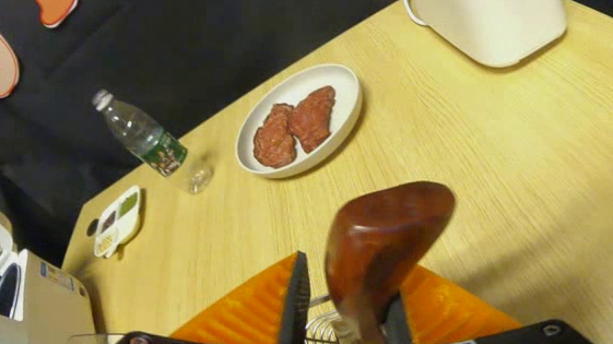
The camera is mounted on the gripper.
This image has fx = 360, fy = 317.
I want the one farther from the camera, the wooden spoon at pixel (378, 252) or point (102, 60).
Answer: Comparing the wooden spoon at pixel (378, 252) with point (102, 60), the object at greater depth is point (102, 60).
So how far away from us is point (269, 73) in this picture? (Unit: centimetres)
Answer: Seen from the camera, point (269, 73) lies at a depth of 72.1 centimetres.
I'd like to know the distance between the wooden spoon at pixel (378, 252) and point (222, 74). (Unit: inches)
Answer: The distance separating the wooden spoon at pixel (378, 252) and point (222, 74) is roughly 27.6 inches.
